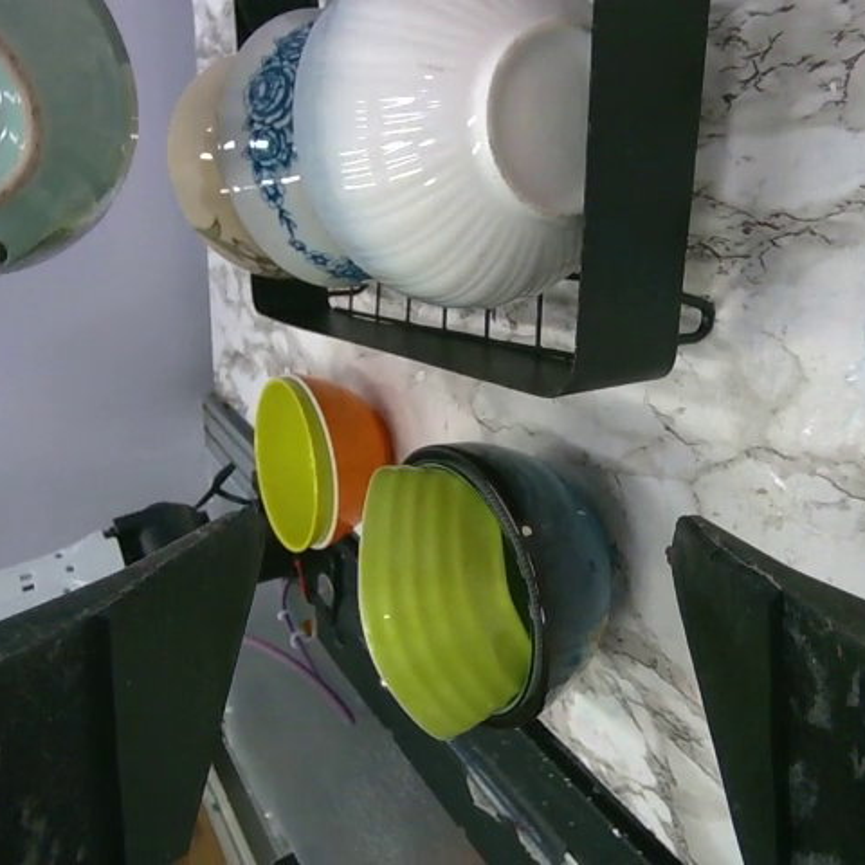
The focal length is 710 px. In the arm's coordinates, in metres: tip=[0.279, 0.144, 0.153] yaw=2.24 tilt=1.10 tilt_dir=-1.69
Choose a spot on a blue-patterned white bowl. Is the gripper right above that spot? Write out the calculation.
Blue-patterned white bowl: at (258, 157)
Spot straight below the gripper: (825, 443)
Error right in the image ~ -0.170 m
Error up in the image ~ 0.105 m
Image right, in the arm's axes = (cos(yaw), sin(yaw)) = (cos(2.24), sin(2.24)) = (-0.620, 0.784)
Image up, in the arm's axes = (-sin(yaw), cos(yaw)) = (-0.784, -0.620)
Move = error right * image right + error up * image up = -0.170 * (-0.620, 0.784) + 0.105 * (-0.784, -0.620) = (0.023, -0.198) m
Goal = tip + move = (0.279, 0.144) + (0.023, -0.198) = (0.302, -0.054) m
Length of the move = sqrt(0.023**2 + (-0.198)**2) = 0.199 m
Lined up (within 0.02 m)? 0.199 >= 0.02, so no
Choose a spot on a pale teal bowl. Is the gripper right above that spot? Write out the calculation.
Pale teal bowl: at (22, 118)
Spot straight below the gripper: (825, 443)
Error right in the image ~ -0.112 m
Error up in the image ~ 0.097 m
Image right, in the arm's axes = (cos(yaw), sin(yaw)) = (cos(2.24), sin(2.24)) = (-0.620, 0.784)
Image up, in the arm's axes = (-sin(yaw), cos(yaw)) = (-0.784, -0.620)
Move = error right * image right + error up * image up = -0.112 * (-0.620, 0.784) + 0.097 * (-0.784, -0.620) = (-0.007, -0.148) m
Goal = tip + move = (0.279, 0.144) + (-0.007, -0.148) = (0.272, -0.004) m
Length of the move = sqrt((-0.007)**2 + (-0.148)**2) = 0.148 m
Lined up (within 0.02 m)? 0.148 >= 0.02, so no
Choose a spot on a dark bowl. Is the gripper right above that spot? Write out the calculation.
Dark bowl: at (559, 557)
Spot straight below the gripper: (825, 443)
Error right in the image ~ -0.074 m
Error up in the image ~ -0.049 m
Image right, in the arm's axes = (cos(yaw), sin(yaw)) = (cos(2.24), sin(2.24)) = (-0.620, 0.784)
Image up, in the arm's axes = (-sin(yaw), cos(yaw)) = (-0.784, -0.620)
Move = error right * image right + error up * image up = -0.074 * (-0.620, 0.784) + (-0.049) * (-0.784, -0.620) = (0.084, -0.028) m
Goal = tip + move = (0.279, 0.144) + (0.084, -0.028) = (0.363, 0.116) m
Length of the move = sqrt(0.084**2 + (-0.028)**2) = 0.089 m
Lined up (within 0.02 m)? 0.089 >= 0.02, so no
